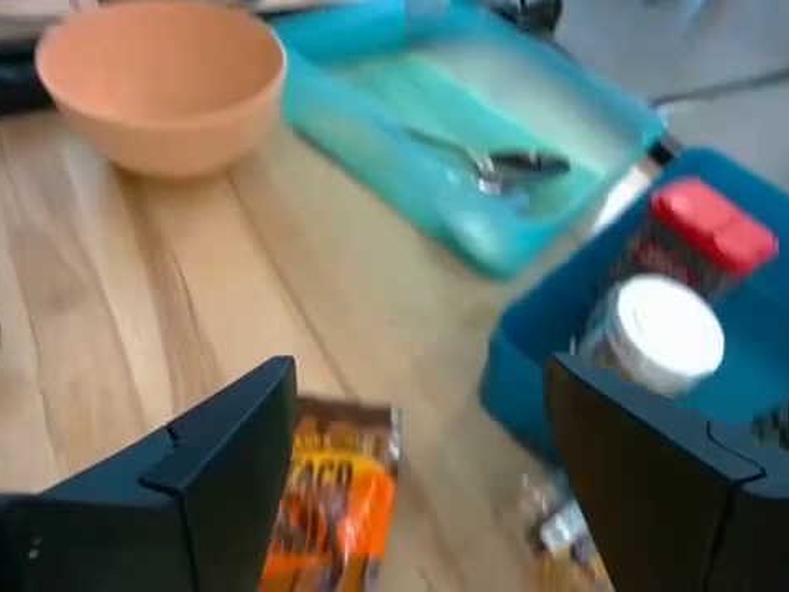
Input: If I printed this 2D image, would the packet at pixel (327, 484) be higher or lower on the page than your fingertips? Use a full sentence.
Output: In the 2D image, the packet at pixel (327, 484) appears lower than the fingertips.
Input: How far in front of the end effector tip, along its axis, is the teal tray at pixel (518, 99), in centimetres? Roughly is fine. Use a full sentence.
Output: For the fingertips to be even with the teal tray at pixel (518, 99), the arm must advance 41 cm.
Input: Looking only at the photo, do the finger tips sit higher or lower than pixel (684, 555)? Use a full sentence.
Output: The finger tips are higher in the photo.
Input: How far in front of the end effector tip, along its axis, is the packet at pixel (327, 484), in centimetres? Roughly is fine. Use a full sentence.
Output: For the fingertips to be even with the packet at pixel (327, 484), the arm must advance 11 cm.
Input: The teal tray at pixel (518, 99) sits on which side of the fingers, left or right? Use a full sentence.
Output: Horizontally, the teal tray at pixel (518, 99) is offset from the gripper to the right.
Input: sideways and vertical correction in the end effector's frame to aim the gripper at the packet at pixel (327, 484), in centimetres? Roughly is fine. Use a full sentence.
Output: Aligning the claw with the packet at pixel (327, 484) in the gripper's frame takes 4 cm to the left and 12 cm down.
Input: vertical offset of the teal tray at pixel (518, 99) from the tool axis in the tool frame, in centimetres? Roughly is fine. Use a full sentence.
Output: Viewed through the wrist-mounted camera, the teal tray at pixel (518, 99) is displaced vertically from the gripper's boresight by 5 cm up.
